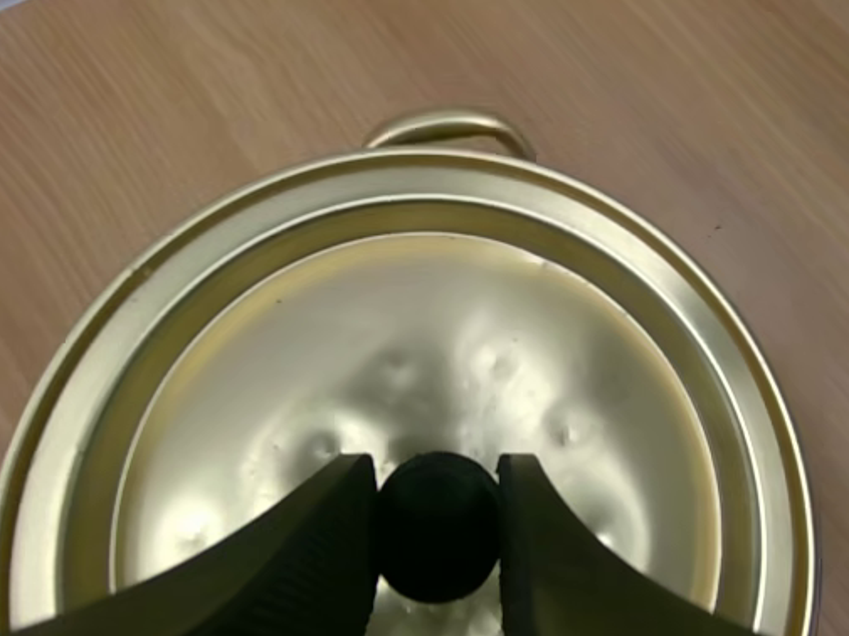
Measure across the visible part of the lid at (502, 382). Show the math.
Physical span ≈ 17.1 cm
Edge pixels: (51, 365), (779, 394)
Span in the image = √((779 − 51)² + (394 − 365)²) = 729 px
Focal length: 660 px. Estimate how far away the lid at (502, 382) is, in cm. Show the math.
Depth = focal length × physical span / span in the image = 660 × 17.1 / 729 = 15.5 cm
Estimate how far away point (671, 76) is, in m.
0.297
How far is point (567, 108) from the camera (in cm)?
28.9
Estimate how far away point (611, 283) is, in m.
0.168
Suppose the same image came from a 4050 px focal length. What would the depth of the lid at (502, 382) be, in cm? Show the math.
Depth = focal length × physical span / span in the image = 4050 × 17.1 / 729 = 95.0 cm
